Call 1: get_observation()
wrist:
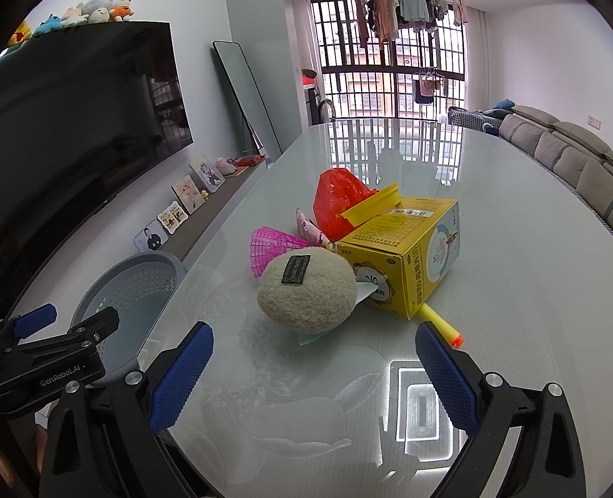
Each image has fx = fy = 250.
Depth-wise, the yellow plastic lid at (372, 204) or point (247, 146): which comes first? The yellow plastic lid at (372, 204).
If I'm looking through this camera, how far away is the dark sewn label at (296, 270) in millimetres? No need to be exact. About 177 mm.
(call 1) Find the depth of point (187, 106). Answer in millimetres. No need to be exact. About 1303 mm.
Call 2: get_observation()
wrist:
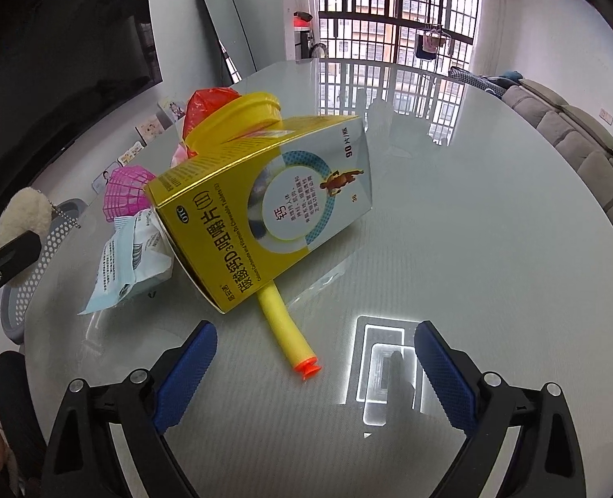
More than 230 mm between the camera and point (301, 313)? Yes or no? No.
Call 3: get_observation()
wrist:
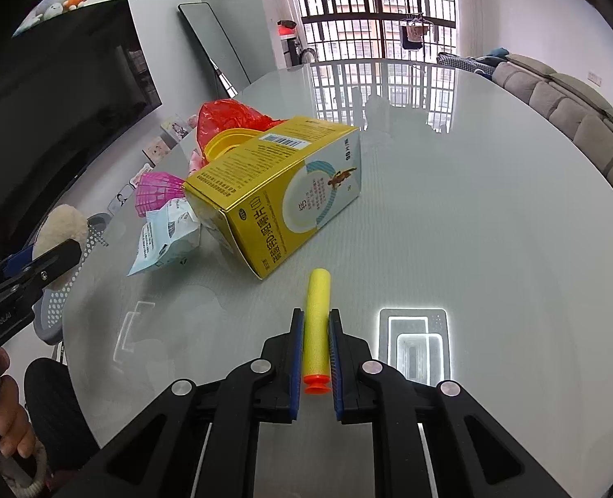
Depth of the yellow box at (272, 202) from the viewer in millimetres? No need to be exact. About 142 mm.
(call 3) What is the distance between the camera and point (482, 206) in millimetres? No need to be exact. About 185 mm.
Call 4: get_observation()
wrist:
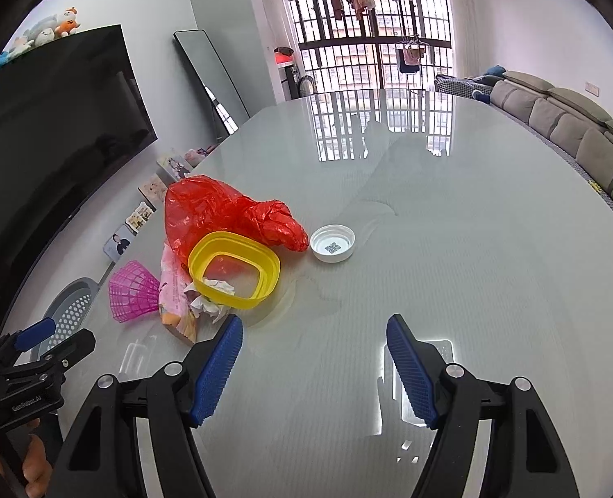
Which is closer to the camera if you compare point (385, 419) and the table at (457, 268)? Point (385, 419).
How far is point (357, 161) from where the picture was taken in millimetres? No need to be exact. About 363 mm.
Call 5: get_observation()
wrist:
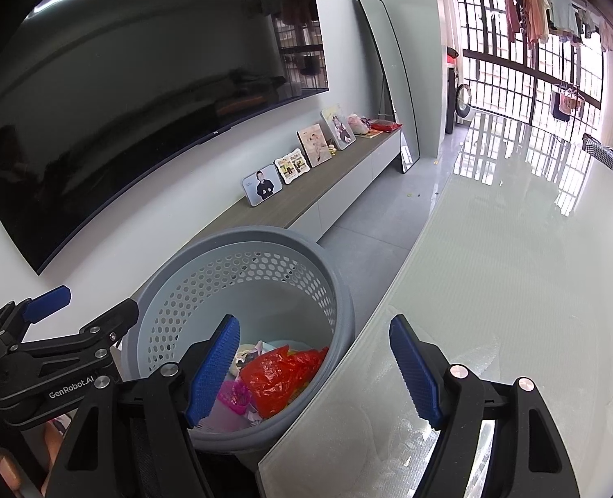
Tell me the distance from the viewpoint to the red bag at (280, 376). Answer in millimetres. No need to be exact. About 291 mm.
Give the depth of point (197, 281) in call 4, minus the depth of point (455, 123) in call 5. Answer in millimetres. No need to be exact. -2508 mm.
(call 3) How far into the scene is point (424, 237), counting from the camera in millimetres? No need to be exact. About 173 mm.
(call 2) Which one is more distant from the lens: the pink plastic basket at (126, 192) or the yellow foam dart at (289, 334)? The pink plastic basket.
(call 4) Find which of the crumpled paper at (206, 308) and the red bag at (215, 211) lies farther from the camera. The red bag.
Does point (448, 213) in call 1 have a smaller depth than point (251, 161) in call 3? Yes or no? No.
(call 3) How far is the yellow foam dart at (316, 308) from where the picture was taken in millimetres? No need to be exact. About 118 mm.
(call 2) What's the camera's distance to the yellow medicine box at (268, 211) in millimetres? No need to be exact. About 116 mm.
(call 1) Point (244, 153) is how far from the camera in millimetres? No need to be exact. About 2118 mm.
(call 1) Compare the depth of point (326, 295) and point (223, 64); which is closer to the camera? Point (326, 295).
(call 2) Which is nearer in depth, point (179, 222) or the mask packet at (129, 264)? Point (179, 222).
